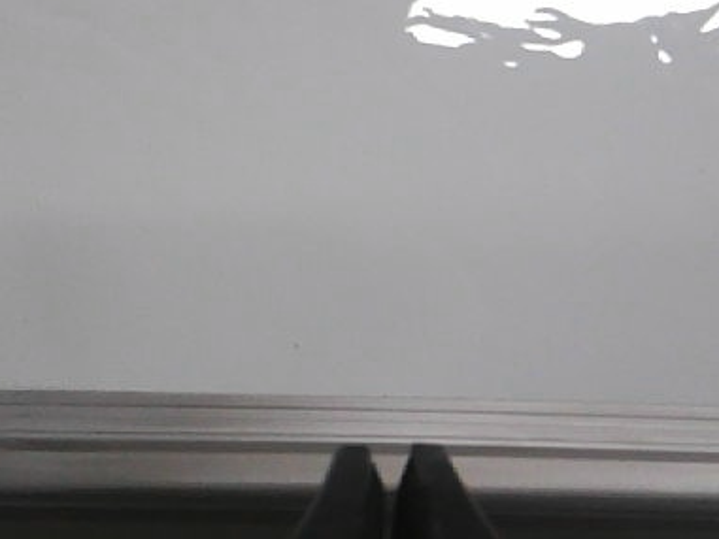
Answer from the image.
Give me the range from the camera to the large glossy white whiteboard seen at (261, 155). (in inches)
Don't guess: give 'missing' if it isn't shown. I'd estimate 7.6in.
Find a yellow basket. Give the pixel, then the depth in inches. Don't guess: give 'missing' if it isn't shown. missing
